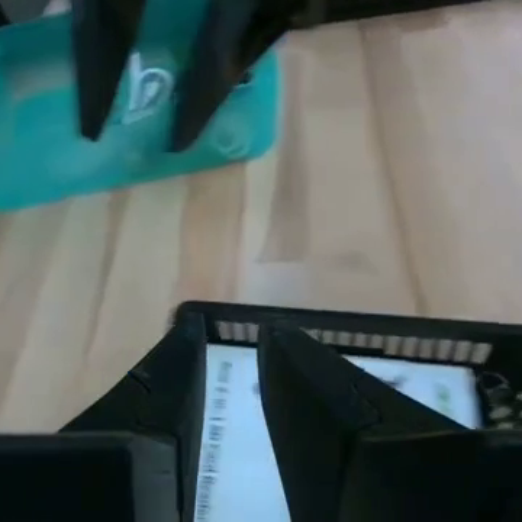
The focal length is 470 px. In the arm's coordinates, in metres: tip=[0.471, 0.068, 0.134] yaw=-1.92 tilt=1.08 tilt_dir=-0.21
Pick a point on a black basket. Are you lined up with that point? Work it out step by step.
Black basket: at (505, 350)
Going straight down, the gripper lands at: (296, 492)
Gap right in the image ≈ 0.094 m
Gap up in the image ≈ 0.037 m
Image right, in the arm's axes = (cos(yaw), sin(yaw)) = (cos(-1.92), sin(-1.92)) = (-0.342, -0.940)
Image up, in the arm's axes = (-sin(yaw), cos(yaw)) = (0.940, -0.342)
Move = gap right * image right + gap up * image up = 0.094 * (-0.342, -0.940) + 0.037 * (0.940, -0.342) = (0.003, -0.101) m
Target = tip + move = (0.471, 0.068) + (0.003, -0.101) = (0.474, -0.033) m
Distance to move = sqrt(0.003^2 + (-0.101)^2) = 0.101 m
Lined up (within 0.02 m)? 0.101 >= 0.02, so no
